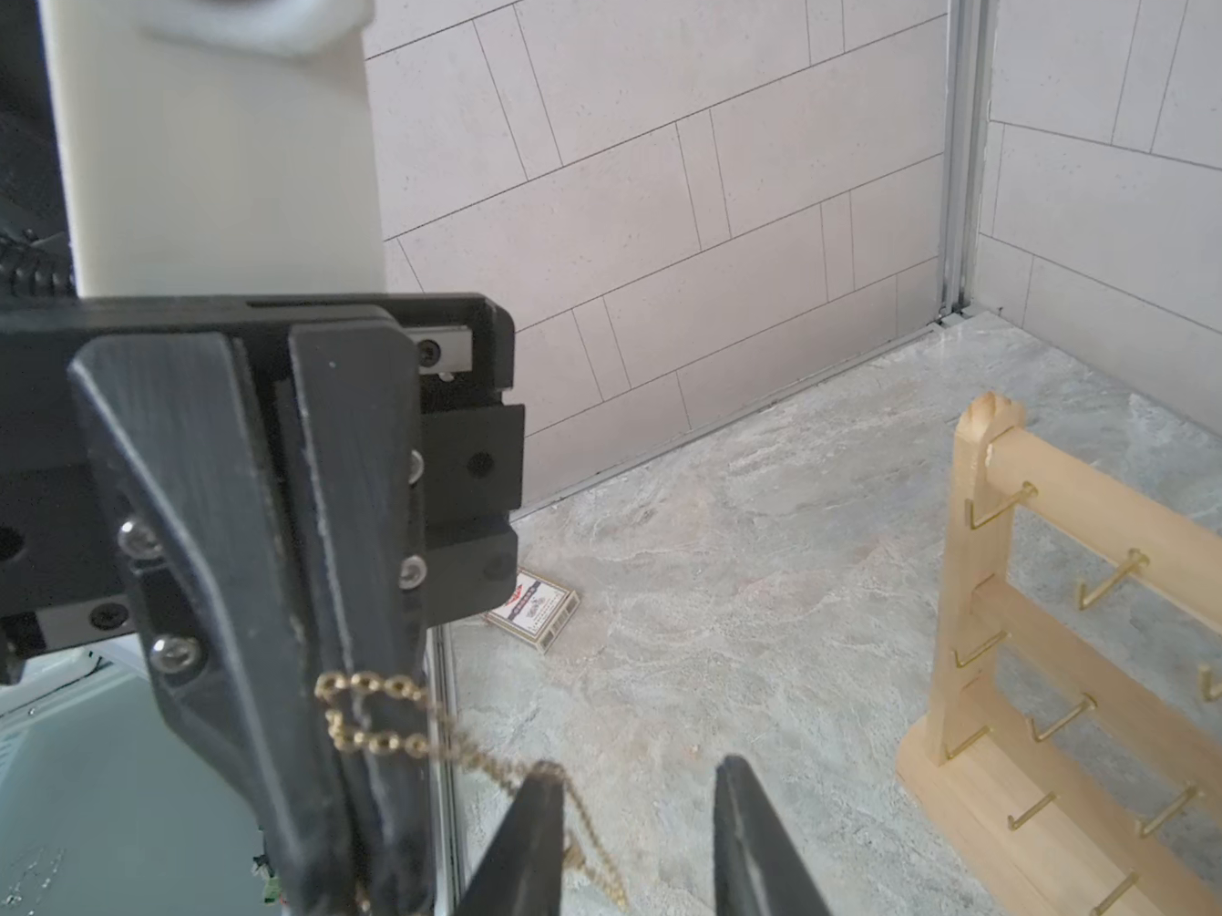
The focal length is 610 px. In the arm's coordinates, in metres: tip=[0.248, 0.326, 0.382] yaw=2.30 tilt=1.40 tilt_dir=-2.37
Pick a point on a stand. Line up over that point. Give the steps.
Stand: at (1114, 519)
Going straight down, the gripper lands: below the image
Offset right in the image: about 0.148 m
Offset up in the image: about 0.112 m
Image right, in the arm's axes = (cos(yaw), sin(yaw)) = (cos(2.30), sin(2.30)) = (-0.666, 0.746)
Image up, in the arm's axes = (-sin(yaw), cos(yaw)) = (-0.746, -0.666)
Move = offset right * image right + offset up * image up = 0.148 * (-0.666, 0.746) + 0.112 * (-0.746, -0.666) = (-0.182, 0.036) m
Goal = tip + move = (0.248, 0.326) + (-0.182, 0.036) = (0.066, 0.362) m
Distance to move = sqrt((-0.182)^2 + 0.036^2) = 0.186 m
Lined up before moving (within 0.02 m)? 0.186 >= 0.02, so no
